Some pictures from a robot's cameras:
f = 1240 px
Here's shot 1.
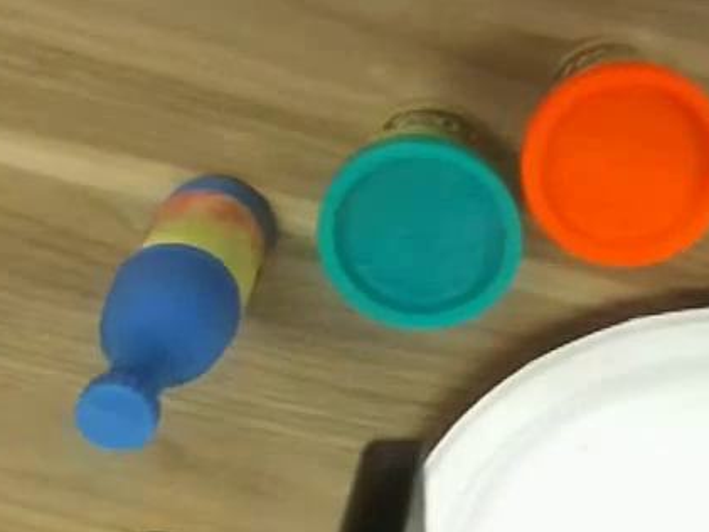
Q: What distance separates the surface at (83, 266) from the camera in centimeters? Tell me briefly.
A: That's 38.4 cm.
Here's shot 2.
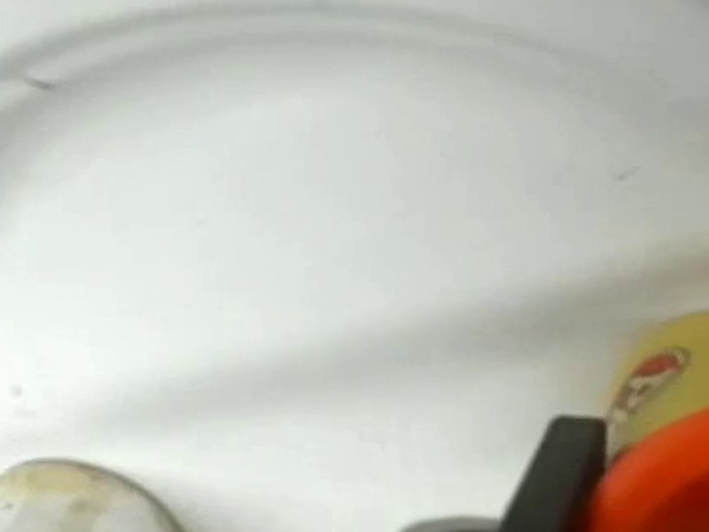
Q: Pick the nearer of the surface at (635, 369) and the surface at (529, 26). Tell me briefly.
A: The surface at (529, 26), I think.
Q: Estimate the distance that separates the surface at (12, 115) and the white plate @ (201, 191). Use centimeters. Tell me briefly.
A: approx 2.8 cm
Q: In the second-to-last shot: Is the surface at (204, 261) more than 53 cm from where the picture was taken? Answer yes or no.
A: No
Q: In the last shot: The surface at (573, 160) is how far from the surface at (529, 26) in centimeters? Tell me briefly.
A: Best guess: 3.0 cm.
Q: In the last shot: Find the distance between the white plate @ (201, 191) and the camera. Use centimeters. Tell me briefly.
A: Roughly 18.9 cm.
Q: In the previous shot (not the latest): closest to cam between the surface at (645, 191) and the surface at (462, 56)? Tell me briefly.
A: The surface at (645, 191) is the nearer one.
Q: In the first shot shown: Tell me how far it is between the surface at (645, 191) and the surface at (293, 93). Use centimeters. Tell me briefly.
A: 10.8 cm
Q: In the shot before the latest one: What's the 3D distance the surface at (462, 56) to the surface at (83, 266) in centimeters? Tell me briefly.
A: They're about 13.1 cm apart.
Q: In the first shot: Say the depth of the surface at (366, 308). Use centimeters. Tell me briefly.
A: Its depth is about 31.7 cm.
